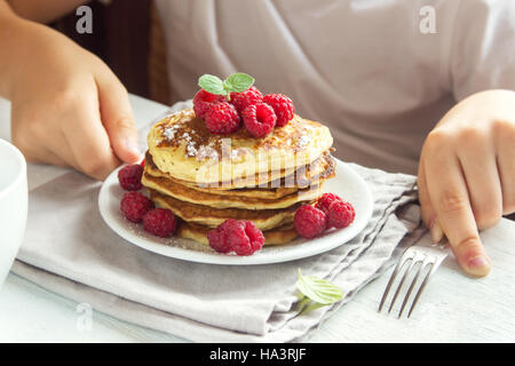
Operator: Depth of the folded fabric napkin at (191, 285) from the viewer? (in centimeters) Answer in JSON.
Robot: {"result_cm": 50.8}
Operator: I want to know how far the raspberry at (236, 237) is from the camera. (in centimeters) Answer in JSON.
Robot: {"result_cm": 50.8}
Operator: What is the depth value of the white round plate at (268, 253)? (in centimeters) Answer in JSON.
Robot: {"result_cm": 52.0}
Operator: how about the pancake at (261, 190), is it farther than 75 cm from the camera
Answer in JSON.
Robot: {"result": false}
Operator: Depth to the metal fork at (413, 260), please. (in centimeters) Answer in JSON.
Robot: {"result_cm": 53.0}
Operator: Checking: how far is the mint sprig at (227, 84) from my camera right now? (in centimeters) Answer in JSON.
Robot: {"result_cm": 54.5}
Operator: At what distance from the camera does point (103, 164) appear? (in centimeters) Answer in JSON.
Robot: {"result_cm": 60.9}
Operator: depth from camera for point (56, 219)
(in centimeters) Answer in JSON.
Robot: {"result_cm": 56.1}
